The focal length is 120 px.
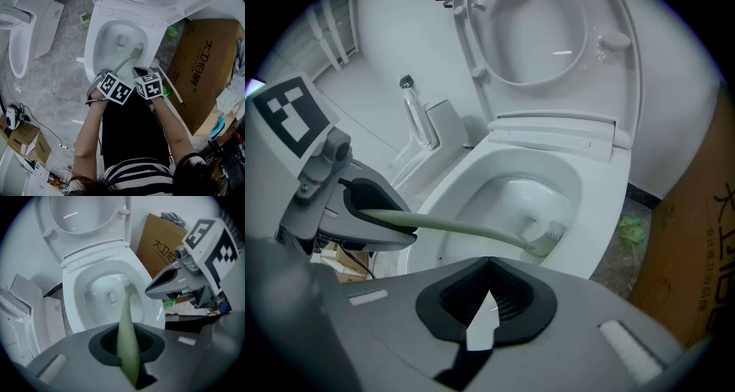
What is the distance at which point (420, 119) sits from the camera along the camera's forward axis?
0.537 metres

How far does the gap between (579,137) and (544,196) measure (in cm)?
18.2

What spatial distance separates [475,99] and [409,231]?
2.837 feet

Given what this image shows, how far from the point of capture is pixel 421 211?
26.3 cm

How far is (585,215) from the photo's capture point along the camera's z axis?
11.8 centimetres

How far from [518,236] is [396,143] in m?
2.485

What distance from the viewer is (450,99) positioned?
757 millimetres

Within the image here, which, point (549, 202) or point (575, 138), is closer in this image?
point (575, 138)

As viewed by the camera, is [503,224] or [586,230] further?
[503,224]

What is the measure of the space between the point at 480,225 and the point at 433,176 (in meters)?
0.605

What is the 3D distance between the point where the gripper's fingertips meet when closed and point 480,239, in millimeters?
264

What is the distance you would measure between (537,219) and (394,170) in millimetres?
2571

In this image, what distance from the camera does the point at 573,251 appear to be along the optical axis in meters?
0.104

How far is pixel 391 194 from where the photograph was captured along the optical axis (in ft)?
0.394

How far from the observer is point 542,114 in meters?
0.218

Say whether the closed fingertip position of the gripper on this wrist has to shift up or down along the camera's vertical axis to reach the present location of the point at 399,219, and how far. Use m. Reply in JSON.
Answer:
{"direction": "up", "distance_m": 0.030}

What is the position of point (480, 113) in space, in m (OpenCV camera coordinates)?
(-0.060, -0.595, 0.704)

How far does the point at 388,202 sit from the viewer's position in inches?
4.45

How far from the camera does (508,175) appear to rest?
348mm

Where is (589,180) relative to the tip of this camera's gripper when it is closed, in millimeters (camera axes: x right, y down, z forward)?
(154, -79, 32)

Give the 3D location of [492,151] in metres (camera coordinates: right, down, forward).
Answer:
(0.008, -0.122, 0.292)

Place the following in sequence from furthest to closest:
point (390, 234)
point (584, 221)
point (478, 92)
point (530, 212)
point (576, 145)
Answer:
1. point (530, 212)
2. point (478, 92)
3. point (576, 145)
4. point (584, 221)
5. point (390, 234)

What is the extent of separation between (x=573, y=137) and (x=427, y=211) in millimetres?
343

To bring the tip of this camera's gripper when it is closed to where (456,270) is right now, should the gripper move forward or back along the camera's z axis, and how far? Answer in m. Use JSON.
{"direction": "back", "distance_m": 0.031}

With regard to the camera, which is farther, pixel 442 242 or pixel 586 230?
pixel 442 242

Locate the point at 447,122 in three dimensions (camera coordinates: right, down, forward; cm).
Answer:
(-26.4, -47.4, 62.6)

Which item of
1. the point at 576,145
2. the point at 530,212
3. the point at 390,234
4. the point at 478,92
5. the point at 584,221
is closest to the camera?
the point at 390,234
